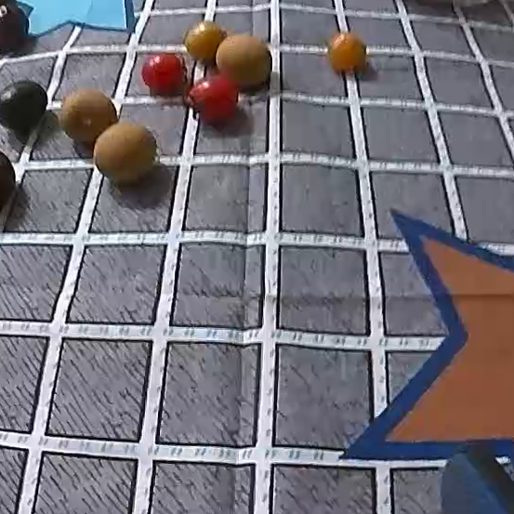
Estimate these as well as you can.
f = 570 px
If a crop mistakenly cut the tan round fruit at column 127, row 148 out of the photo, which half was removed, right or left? Left
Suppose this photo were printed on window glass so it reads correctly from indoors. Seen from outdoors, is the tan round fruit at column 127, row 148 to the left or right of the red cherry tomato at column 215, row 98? Right
